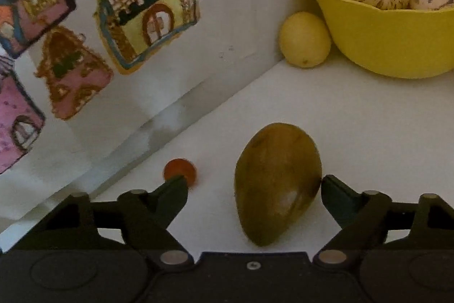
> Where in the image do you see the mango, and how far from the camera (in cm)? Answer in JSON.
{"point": [277, 183], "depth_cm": 14}
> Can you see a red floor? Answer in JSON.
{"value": false}
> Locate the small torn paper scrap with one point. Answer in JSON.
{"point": null}
